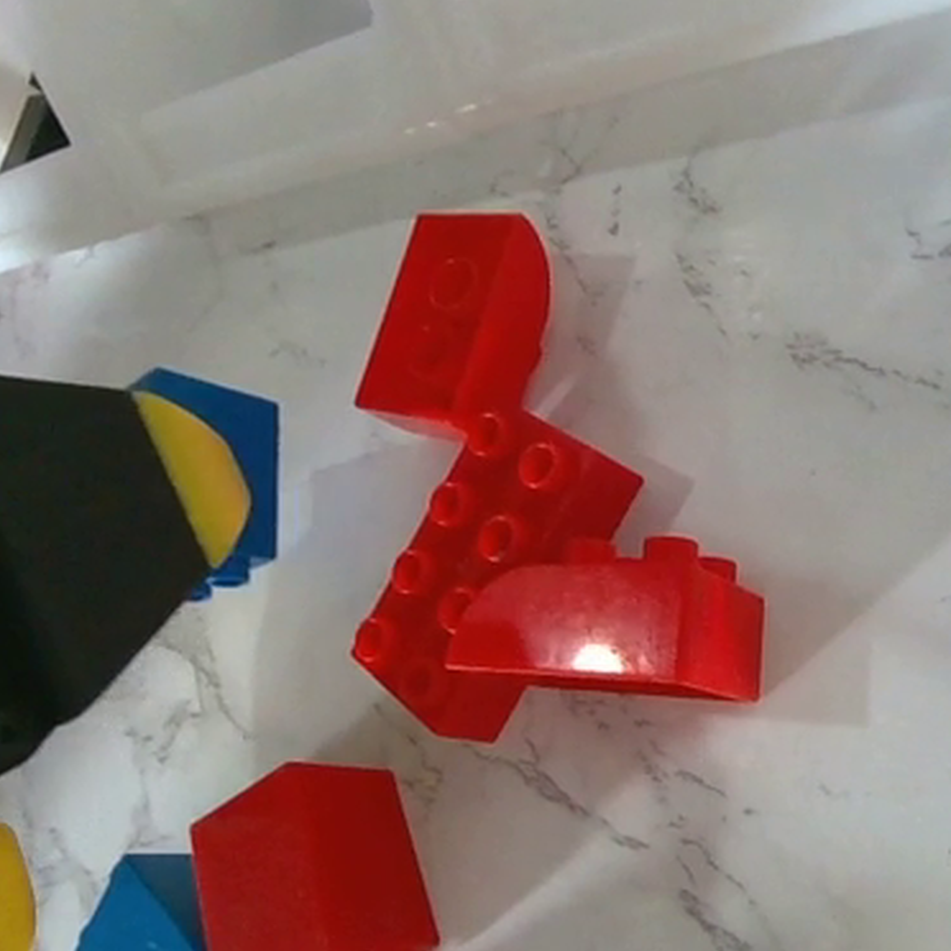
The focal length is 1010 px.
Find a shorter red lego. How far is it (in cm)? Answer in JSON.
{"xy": [658, 625], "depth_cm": 16.0}
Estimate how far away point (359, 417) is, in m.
0.260
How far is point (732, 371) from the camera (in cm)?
20.1
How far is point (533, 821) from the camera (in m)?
0.199
